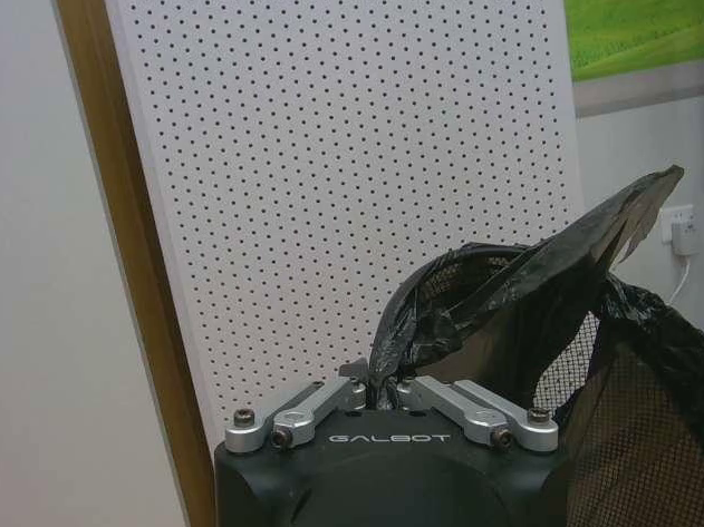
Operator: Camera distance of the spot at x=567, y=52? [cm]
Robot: 54.5 centimetres
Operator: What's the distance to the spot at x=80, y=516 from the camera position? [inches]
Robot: 24.5 inches
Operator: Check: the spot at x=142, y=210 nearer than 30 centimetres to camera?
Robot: No
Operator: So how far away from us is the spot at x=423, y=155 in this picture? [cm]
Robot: 54.3 centimetres
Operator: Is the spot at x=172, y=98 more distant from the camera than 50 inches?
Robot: No
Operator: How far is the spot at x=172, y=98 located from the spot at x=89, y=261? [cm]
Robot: 24.1 centimetres
